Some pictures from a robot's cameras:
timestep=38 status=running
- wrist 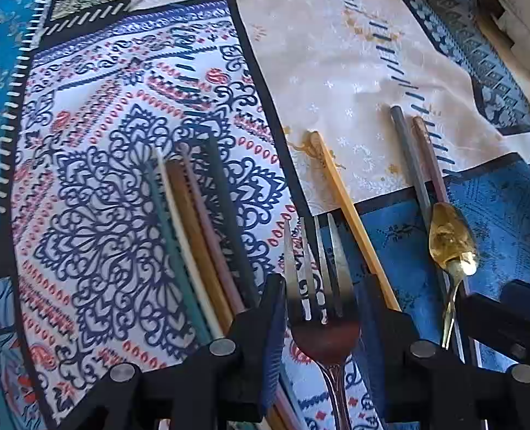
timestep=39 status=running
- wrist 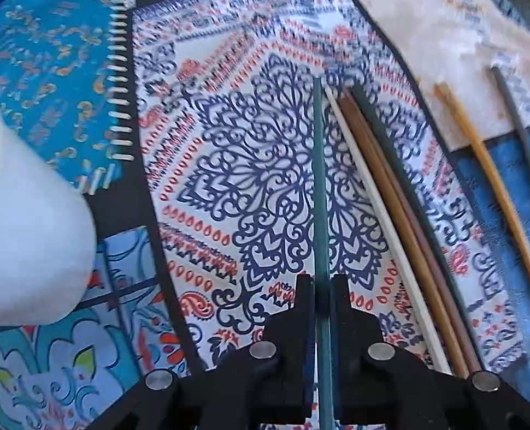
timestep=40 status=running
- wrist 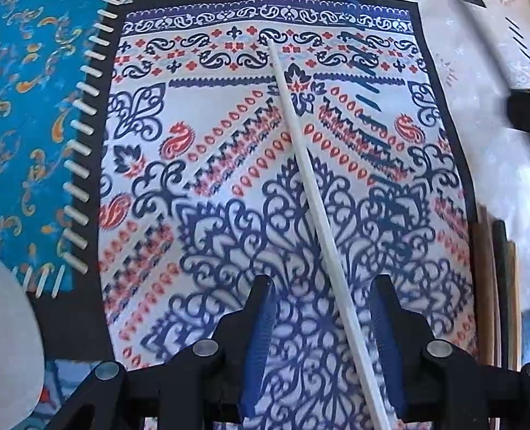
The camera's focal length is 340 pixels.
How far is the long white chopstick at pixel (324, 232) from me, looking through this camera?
13.4 cm.

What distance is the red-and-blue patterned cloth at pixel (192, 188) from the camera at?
13.3 cm.

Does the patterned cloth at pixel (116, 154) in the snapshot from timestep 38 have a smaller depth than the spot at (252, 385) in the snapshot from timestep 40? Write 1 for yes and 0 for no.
0

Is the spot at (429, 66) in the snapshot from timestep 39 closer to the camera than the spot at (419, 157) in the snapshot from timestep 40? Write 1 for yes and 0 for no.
0

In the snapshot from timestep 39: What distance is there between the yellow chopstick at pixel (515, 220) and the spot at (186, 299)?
18.7 cm.

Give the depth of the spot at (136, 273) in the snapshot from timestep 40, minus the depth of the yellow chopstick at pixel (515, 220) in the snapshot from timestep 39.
-3.1 cm.

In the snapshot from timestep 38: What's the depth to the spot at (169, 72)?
19.6 cm.

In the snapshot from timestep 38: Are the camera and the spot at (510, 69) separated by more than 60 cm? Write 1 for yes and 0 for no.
0

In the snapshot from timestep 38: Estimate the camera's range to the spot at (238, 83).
19.5 cm.

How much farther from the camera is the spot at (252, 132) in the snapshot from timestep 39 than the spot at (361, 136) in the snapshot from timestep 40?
3.5 cm.

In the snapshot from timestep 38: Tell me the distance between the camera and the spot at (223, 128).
18.2 cm.

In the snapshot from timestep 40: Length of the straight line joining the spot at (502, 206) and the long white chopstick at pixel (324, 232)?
9.8 cm.

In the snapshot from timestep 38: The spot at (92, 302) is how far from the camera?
14.9 cm.

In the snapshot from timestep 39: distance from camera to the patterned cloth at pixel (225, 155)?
17.4 cm.

